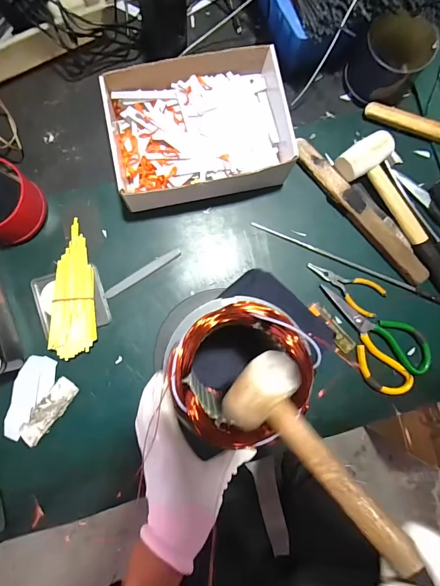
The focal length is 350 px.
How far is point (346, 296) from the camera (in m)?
0.505
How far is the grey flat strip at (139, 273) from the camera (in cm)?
51.9
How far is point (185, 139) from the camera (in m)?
0.466
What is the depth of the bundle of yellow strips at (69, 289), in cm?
50.3
